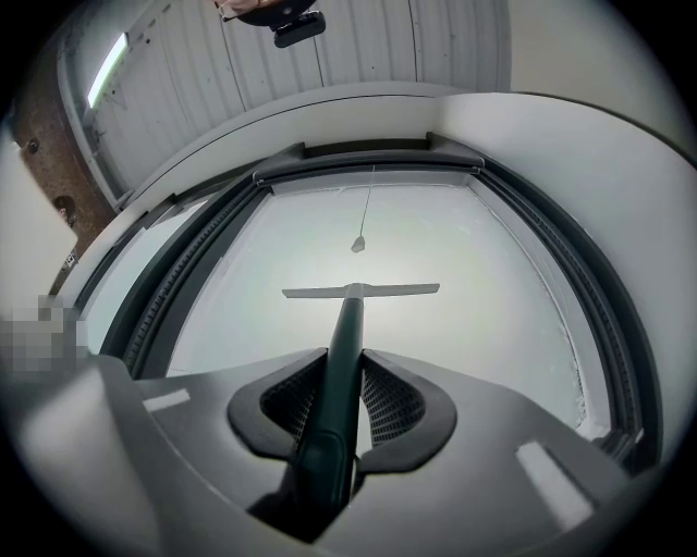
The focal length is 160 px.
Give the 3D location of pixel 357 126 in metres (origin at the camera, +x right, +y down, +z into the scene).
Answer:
(0.072, -0.987, 0.892)

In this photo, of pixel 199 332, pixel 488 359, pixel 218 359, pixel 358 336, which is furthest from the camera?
pixel 199 332

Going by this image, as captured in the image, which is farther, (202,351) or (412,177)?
(412,177)

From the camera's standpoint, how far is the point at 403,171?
466mm

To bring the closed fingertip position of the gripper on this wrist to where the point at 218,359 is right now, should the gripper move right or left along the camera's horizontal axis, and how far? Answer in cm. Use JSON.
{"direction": "left", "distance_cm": 20.3}

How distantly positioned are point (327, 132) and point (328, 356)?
133.3 centimetres

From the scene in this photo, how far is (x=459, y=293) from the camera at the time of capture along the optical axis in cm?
23.9

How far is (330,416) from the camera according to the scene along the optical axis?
0.201 feet

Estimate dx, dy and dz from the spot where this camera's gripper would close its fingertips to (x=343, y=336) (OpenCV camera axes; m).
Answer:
(0.005, -0.009, 0.002)

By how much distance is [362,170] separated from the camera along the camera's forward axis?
46.0cm

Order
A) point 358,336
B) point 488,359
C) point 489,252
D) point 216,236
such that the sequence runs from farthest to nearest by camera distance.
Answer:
point 216,236 → point 489,252 → point 488,359 → point 358,336

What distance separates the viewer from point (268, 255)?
1.171 ft

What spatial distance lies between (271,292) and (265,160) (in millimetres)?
745

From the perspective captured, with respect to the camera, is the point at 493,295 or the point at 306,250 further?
the point at 306,250

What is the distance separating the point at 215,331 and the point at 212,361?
5.7 cm

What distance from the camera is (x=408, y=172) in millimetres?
467

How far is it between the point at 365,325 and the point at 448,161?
0.552m

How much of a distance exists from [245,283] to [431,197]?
54.8 cm

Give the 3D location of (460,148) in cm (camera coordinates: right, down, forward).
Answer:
(50.2, -55.3, 53.9)

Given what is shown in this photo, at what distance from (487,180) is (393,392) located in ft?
2.017

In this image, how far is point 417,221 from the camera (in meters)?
0.373

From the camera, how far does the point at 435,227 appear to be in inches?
13.79

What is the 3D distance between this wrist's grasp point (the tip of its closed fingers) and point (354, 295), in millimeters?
58

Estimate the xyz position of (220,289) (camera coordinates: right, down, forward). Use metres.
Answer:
(-0.275, 0.037, 0.305)

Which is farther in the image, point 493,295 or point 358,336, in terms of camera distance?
point 493,295

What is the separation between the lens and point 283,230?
1.366 feet

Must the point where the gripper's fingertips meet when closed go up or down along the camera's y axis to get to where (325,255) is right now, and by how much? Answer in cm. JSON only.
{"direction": "up", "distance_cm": 8.9}
